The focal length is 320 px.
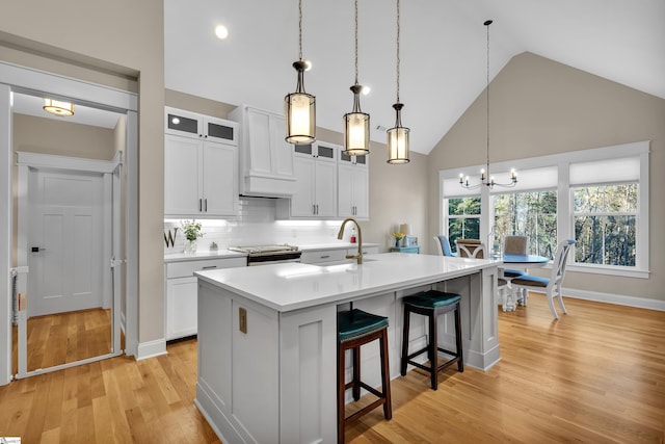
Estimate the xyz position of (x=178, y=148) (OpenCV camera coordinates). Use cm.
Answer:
(-174, -83, 362)

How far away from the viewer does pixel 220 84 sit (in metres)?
4.17

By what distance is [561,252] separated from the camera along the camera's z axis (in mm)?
4293

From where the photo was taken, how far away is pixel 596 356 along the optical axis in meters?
3.05

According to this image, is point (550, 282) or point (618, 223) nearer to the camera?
point (550, 282)

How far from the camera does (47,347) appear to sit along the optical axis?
3170 millimetres

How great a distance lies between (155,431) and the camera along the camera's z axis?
1984 millimetres

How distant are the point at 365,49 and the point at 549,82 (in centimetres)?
341

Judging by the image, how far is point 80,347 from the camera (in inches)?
127

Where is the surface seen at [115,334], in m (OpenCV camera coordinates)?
(-2.11, 1.09, 3.13)

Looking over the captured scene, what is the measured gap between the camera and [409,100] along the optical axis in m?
5.82

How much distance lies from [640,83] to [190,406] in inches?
253

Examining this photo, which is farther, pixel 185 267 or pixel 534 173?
pixel 534 173

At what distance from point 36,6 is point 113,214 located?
1827 mm

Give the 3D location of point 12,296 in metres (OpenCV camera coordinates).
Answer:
(-2.58, 0.60, 2.59)

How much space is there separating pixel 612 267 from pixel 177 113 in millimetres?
6567

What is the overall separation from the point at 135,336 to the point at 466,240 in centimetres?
415

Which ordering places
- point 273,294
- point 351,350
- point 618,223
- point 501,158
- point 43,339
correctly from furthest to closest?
point 501,158
point 618,223
point 43,339
point 351,350
point 273,294

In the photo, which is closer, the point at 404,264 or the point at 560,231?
the point at 404,264

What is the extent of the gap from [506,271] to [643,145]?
266 cm

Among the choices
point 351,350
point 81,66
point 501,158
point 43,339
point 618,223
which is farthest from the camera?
point 501,158

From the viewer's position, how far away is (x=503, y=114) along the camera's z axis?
618cm

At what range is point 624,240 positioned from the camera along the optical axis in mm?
4977
